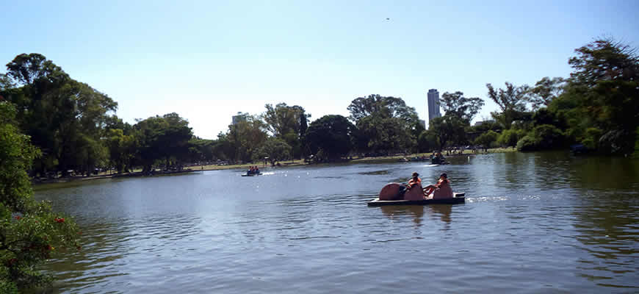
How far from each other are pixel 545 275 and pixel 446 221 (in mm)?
6829

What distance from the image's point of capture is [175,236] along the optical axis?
1688 centimetres

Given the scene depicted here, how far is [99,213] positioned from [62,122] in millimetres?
53331

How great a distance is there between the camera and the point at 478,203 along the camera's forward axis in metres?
19.7

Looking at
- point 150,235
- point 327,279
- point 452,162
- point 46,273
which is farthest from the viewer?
point 452,162

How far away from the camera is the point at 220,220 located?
20672 millimetres

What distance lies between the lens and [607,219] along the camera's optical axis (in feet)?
45.9

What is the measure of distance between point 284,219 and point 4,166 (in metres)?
11.4

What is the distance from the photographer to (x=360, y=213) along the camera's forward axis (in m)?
19.1

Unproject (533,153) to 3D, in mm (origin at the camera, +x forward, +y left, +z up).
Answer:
(71625, -35303, -1029)

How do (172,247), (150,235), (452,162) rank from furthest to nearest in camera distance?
1. (452,162)
2. (150,235)
3. (172,247)

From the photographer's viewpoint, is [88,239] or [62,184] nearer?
[88,239]

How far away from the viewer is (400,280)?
9.16 m

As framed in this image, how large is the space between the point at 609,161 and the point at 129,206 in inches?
1621

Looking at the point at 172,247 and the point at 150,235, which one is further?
the point at 150,235

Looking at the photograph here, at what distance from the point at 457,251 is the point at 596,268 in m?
3.06

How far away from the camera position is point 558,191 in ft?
71.1

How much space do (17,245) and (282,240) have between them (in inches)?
296

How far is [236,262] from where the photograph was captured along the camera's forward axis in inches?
462

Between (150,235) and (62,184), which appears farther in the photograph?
(62,184)

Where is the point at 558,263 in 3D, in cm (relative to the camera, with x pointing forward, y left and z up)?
(952, -524, -255)

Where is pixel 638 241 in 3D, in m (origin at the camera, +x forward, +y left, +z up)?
(10.85, -7.97, -2.36)

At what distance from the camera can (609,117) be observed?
135 ft
